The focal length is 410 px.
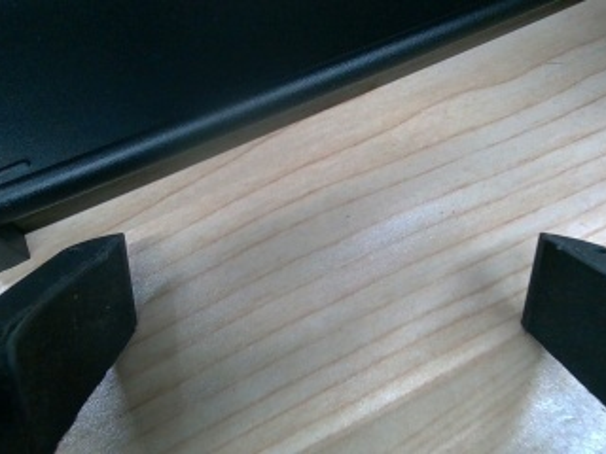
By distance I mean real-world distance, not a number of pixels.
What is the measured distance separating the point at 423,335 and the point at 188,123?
0.379ft

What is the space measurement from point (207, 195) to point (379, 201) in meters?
0.069

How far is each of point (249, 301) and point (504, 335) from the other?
9.1cm

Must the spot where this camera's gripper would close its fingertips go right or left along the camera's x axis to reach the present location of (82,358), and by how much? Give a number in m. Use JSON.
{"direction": "left", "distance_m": 0.048}

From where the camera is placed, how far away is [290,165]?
0.561 ft

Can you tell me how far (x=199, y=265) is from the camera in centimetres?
15.3

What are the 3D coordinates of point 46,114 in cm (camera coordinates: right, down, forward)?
(-10.0, -4.4, 15.6)

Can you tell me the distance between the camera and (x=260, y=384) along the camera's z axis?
138 millimetres

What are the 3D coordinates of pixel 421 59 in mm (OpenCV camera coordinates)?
(53, -75, 187)

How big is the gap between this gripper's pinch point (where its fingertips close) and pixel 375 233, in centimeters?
5.2

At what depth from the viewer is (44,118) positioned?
0.155 m

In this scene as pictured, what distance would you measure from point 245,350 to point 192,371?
0.019 m

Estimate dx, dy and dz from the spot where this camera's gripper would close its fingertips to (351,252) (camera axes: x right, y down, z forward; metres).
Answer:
(0.013, 0.002, 0.043)

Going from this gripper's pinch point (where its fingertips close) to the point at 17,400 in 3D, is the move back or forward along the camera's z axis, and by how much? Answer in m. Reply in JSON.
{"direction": "back", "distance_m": 0.055}

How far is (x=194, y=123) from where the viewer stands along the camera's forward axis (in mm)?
154

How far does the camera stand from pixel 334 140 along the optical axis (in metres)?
0.177

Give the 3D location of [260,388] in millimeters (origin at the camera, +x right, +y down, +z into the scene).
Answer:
(-14, 54, 138)

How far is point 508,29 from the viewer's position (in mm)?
201

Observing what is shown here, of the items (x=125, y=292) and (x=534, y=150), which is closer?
(x=125, y=292)

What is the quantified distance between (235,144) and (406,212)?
0.249 feet

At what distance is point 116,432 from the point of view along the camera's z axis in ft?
0.428

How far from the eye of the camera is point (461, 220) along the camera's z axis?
163 millimetres

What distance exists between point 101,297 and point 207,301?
0.064 metres

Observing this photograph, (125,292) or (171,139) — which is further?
(171,139)
